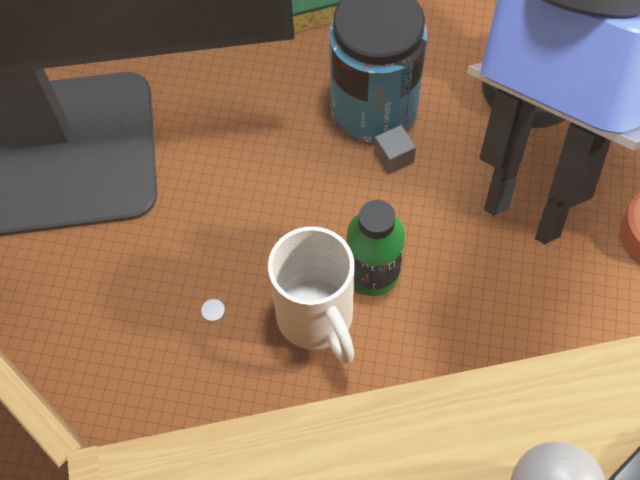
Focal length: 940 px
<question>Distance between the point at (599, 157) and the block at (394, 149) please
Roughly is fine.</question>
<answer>approx. 14 inches</answer>
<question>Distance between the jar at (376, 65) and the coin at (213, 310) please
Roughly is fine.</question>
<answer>approx. 10 inches</answer>
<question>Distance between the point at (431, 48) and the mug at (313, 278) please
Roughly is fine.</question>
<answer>approx. 11 inches</answer>
